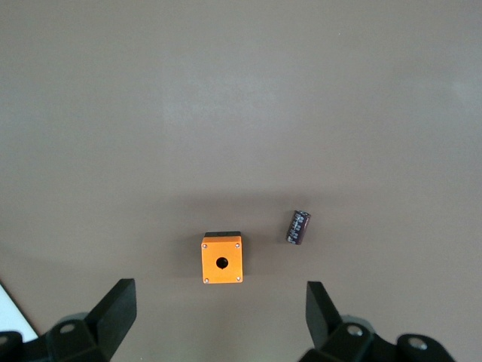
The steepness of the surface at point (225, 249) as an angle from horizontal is 3 degrees.
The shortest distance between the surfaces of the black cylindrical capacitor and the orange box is 3.5 inches.
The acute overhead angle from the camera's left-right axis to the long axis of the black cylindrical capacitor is 73 degrees.
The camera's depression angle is 82 degrees.
